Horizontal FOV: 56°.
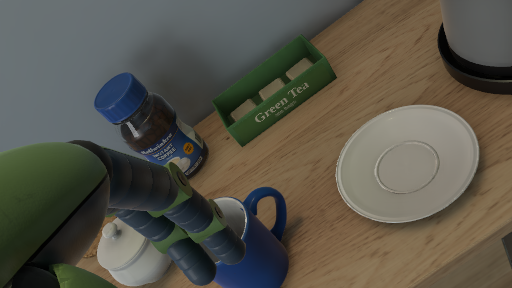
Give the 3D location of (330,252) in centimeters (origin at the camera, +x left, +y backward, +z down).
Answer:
(-7.9, -50.7, 11.5)

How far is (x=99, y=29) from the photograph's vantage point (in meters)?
0.635

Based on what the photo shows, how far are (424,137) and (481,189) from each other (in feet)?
0.280

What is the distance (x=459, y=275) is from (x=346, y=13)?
0.429m

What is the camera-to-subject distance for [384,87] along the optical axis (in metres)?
0.611

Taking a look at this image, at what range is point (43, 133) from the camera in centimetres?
69.2

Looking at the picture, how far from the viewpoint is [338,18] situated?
75.1 centimetres

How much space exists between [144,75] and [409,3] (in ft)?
1.290

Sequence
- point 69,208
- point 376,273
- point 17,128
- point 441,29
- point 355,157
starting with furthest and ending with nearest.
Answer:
point 17,128, point 441,29, point 355,157, point 376,273, point 69,208

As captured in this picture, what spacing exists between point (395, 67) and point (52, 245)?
591 millimetres

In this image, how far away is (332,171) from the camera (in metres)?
0.572

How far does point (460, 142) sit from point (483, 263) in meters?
0.126

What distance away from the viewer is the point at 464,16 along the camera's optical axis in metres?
0.482

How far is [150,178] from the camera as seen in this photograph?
153 mm

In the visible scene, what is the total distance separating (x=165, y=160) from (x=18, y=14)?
0.843 feet

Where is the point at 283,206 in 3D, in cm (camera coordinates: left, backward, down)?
(-3.0, -51.7, 6.7)

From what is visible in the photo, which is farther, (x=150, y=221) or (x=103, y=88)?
(x=103, y=88)

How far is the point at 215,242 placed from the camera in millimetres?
208

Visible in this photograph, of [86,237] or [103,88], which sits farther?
[103,88]

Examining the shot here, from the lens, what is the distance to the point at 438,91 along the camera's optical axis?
56.3 centimetres

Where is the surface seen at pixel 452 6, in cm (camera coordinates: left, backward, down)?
(-19.9, -48.7, -13.9)

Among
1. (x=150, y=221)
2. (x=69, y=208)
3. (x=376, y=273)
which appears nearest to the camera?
(x=69, y=208)

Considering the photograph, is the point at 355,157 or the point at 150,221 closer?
the point at 150,221
